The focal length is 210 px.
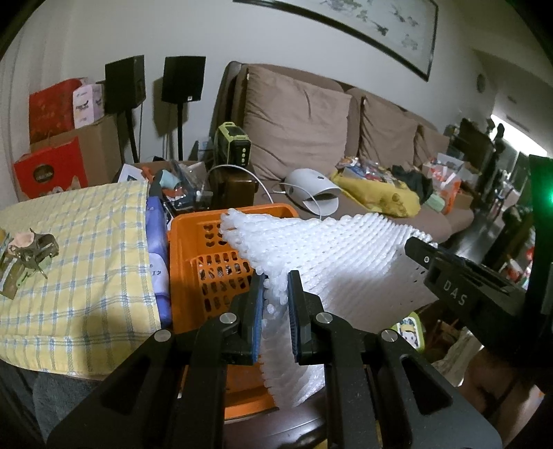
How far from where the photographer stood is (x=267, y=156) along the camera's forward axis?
82.6 cm

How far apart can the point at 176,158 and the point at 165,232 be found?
903mm

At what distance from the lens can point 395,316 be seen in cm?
13.9

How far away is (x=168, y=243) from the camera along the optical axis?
338mm

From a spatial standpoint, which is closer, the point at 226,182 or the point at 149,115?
the point at 226,182

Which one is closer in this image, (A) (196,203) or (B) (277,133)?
(A) (196,203)

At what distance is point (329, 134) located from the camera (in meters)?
0.934

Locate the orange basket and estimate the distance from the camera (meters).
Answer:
(194, 238), 0.393 meters

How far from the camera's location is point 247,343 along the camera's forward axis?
0.215ft

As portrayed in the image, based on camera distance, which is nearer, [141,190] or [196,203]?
[141,190]

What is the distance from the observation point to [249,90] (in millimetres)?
790

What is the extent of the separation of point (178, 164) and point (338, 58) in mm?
1120

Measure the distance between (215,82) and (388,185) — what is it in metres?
0.981

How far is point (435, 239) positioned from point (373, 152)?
0.590 m

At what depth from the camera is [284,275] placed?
10.9 cm

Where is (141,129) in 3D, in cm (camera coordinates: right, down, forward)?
(-71.2, -49.6, 89.8)

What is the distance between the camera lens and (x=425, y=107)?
1.393 meters

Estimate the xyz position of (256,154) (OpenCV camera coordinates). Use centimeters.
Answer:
(-7.0, -27.2, 81.7)
